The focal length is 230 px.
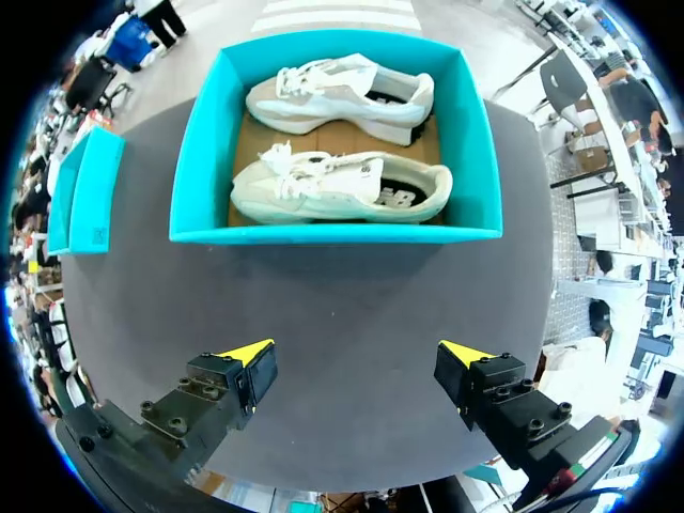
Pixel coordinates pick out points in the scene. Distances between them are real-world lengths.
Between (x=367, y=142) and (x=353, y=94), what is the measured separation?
4.48 inches

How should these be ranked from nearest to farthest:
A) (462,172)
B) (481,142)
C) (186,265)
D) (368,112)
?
(481,142)
(368,112)
(462,172)
(186,265)

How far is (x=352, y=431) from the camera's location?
1.160 feet

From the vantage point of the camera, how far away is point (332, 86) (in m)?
0.211

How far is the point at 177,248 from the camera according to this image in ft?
1.034

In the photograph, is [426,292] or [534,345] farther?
[534,345]

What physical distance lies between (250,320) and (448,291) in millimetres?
332

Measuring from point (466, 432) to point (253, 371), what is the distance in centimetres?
55.8

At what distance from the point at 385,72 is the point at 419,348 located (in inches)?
17.52

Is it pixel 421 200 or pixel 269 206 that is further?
pixel 421 200

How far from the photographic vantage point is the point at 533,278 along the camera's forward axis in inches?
14.66

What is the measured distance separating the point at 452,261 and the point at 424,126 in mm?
244

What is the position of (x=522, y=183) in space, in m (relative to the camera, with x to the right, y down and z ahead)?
(0.350, -0.169, 0.362)

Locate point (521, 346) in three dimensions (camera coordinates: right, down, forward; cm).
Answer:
(36.4, 18.7, 37.9)

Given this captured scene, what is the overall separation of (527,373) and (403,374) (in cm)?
34.9

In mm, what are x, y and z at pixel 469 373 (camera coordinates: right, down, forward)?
(45, 44, 74)

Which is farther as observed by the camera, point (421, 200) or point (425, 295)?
point (425, 295)

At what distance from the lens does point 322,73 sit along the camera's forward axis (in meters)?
0.230

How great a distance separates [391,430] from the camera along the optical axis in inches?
14.18

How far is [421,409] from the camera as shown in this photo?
1.192 feet

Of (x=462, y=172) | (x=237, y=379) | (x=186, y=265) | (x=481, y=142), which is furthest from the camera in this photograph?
(x=186, y=265)

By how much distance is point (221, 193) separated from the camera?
0.288 metres

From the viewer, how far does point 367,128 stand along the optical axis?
0.311m
